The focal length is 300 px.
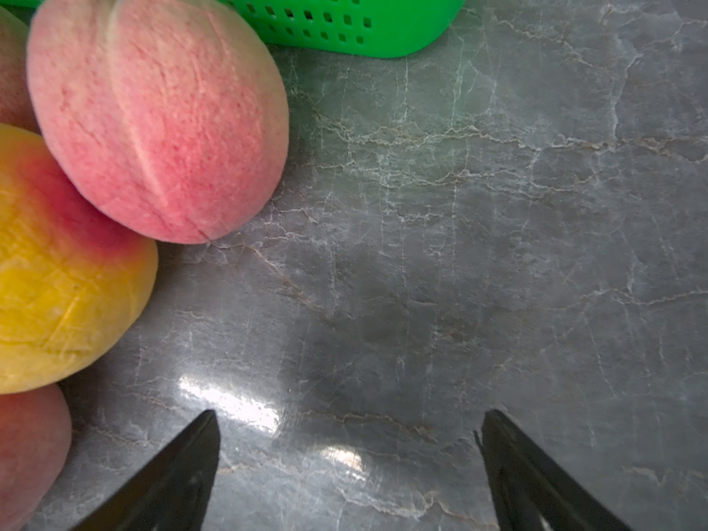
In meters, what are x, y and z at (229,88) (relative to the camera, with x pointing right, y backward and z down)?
(-0.034, -0.081, -0.046)

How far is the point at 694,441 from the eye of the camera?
4.93 inches

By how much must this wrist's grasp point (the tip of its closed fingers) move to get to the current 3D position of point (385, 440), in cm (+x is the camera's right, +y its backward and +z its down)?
(1.5, -3.3, 2.1)

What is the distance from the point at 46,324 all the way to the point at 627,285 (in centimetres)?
21.0

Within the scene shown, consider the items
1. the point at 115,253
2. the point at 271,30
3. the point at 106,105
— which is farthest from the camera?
the point at 271,30

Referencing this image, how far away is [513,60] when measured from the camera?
0.456 feet

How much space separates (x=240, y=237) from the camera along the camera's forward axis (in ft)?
0.452

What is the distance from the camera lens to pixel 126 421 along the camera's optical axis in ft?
0.439

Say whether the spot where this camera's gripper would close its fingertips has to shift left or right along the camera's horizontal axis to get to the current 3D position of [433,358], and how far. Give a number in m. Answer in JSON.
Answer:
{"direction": "right", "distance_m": 0.037}

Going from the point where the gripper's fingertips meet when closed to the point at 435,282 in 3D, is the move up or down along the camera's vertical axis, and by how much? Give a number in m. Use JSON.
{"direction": "up", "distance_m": 0.042}

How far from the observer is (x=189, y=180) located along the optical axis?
8.3 centimetres

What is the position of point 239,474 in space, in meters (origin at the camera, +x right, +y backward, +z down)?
(-0.050, -0.131, 0.085)

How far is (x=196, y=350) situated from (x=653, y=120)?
227 mm

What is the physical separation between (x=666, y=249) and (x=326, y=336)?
0.491ft

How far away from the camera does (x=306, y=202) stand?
0.138 meters

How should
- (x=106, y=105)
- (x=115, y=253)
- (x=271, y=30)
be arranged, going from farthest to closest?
(x=271, y=30) > (x=115, y=253) > (x=106, y=105)

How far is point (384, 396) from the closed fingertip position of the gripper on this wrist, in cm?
3.8

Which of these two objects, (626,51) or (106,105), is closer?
(106,105)

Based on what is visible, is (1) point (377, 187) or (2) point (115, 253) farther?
(1) point (377, 187)

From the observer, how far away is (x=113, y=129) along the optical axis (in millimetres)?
75

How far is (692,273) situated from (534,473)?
0.121m

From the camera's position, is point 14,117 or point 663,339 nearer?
point 14,117

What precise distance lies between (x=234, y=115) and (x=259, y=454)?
12.7 cm

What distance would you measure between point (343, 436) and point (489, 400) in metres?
0.064

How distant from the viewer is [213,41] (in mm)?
79

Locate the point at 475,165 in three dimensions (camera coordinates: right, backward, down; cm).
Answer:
(5.5, -13.6, -4.3)

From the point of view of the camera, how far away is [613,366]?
128 millimetres
